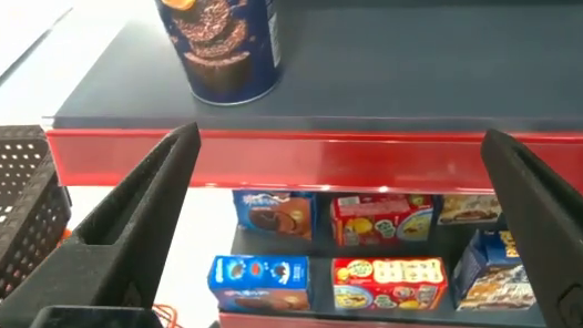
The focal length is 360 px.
Query: Tell me which of the point at (282,145) and the point at (538,186) sits nearer to the lens. Answer in a sentence.
Result: The point at (282,145) and the point at (538,186) differ in depth, and the closer of them is the point at (538,186).
Query: Which is more close to camera, the point at (29,166) or the point at (152,136)? Answer in a sentence.
Result: Of the point at (29,166) and the point at (152,136), the shallower in depth is the point at (152,136).
Query: From where this photo was taken, how far away is the point at (37,248) (mm)? Answer in a sentence.
Result: The z-distance from the camera to the point at (37,248) is 279 millimetres.
Query: Please determine whether the point at (121,267) is closer to the camera than the point at (294,7).
Result: yes
Query: How far do you reckon the point at (294,7) is from the point at (538,186) (mm)? Answer in a sentence.
Result: Going straight from the point at (294,7) to the point at (538,186) covers 254 millimetres.
Query: How far is the point at (37,248) to the point at (282,145) (mm)? Answer in a sentence.
Result: From the point at (37,248) to the point at (282,145) it is 208 millimetres.
Query: how far is the point at (29,166) from the point at (152,136) in real life
Measure in mm. Answer in a sentence.
Result: The direct distance between the point at (152,136) and the point at (29,166) works out to 177 millimetres.
